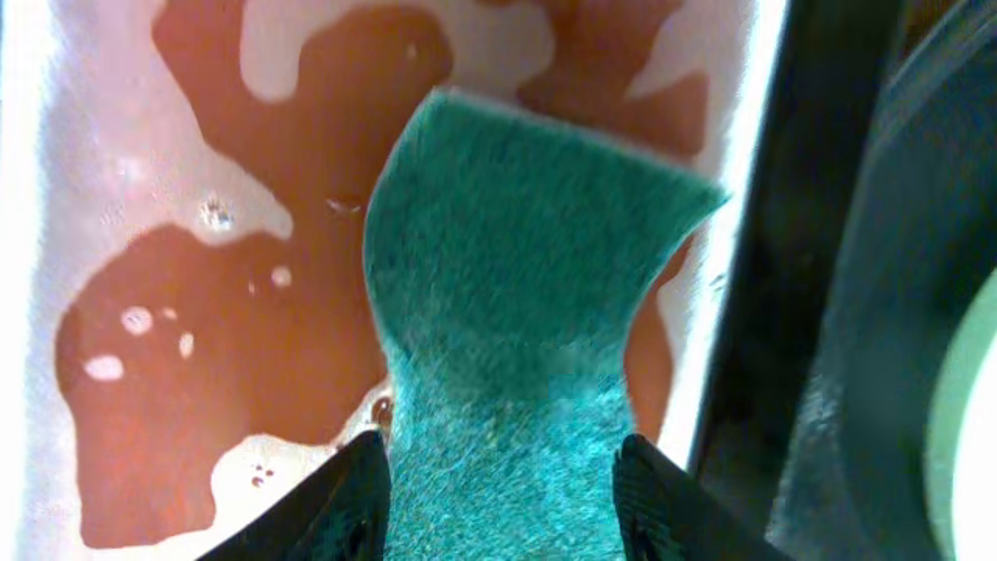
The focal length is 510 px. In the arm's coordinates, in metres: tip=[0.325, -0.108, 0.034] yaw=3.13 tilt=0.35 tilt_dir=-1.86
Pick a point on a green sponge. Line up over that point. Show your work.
Green sponge: at (531, 220)
Spot straight below the gripper: (489, 418)
Error right in the image ≈ 0.009 m
Error up in the image ≈ 0.045 m
Image right, in the arm's axes = (cos(yaw), sin(yaw)) = (cos(3.13), sin(3.13)) = (-1.000, 0.012)
Image up, in the arm's axes = (-sin(yaw), cos(yaw)) = (-0.012, -1.000)
Move = error right × image right + error up × image up = 0.009 × (-1.000, 0.012) + 0.045 × (-0.012, -1.000) = (-0.010, -0.045) m
Target = tip + move = (0.325, -0.108) + (-0.010, -0.045) = (0.315, -0.153) m
Length of the move = √((-0.010)² + (-0.045)²) = 0.046 m
Lined up before the move (within 0.02 m)? 0.046 ≥ 0.02, so no
